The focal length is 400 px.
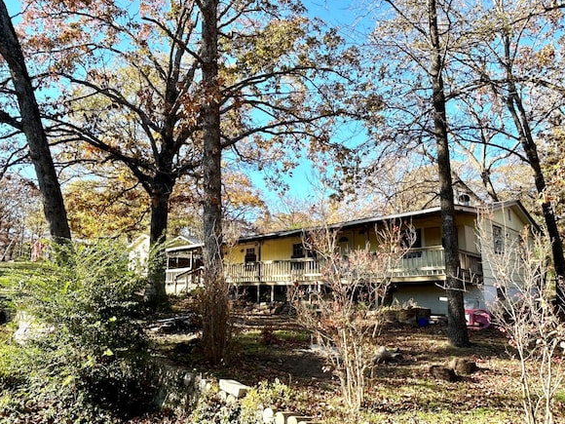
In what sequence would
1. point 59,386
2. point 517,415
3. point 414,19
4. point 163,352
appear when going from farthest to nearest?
point 414,19, point 163,352, point 59,386, point 517,415

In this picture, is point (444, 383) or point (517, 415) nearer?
point (517, 415)

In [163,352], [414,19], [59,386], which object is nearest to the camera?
[59,386]

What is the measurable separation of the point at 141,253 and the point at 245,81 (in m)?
6.51

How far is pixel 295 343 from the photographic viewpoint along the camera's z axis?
893 centimetres

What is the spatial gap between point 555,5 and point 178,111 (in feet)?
34.9

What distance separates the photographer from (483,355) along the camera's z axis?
837 cm

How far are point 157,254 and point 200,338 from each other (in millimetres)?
1888

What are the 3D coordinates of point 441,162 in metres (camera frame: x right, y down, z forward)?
(4.11, -1.28, 10.28)

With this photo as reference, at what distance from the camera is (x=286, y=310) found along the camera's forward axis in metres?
15.2

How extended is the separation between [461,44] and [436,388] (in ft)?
25.6

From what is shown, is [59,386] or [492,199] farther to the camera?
[492,199]

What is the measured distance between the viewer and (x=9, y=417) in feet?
19.3

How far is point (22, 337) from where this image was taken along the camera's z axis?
626 centimetres

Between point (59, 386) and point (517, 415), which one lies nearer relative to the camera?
point (517, 415)

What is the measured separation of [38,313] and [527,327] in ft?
20.7

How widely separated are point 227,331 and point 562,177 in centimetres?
618

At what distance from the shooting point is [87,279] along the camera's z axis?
239 inches

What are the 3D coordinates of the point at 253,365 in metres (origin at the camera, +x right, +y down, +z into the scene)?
(-0.49, 2.60, 6.81)

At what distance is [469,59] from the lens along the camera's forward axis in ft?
34.7

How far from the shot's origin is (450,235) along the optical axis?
986 cm

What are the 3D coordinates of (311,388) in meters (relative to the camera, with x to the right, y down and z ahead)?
(0.41, 2.52, 5.72)

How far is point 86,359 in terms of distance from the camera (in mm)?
5720
